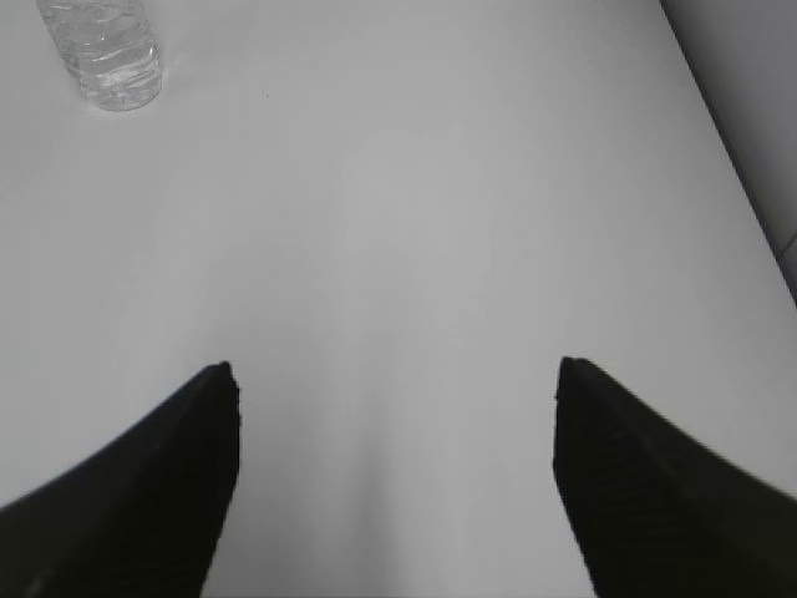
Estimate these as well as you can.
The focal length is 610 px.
[request] From the wrist cam's point of view, where is the bottle relative to the gripper's aim, horizontally and vertically (m)? No need to be exact.
[reply] 0.21 m left, then 0.04 m up
[request] how much further forward from the jaw tips to the bottle
In m, please. No need to be exact.
[reply] About 0.40 m
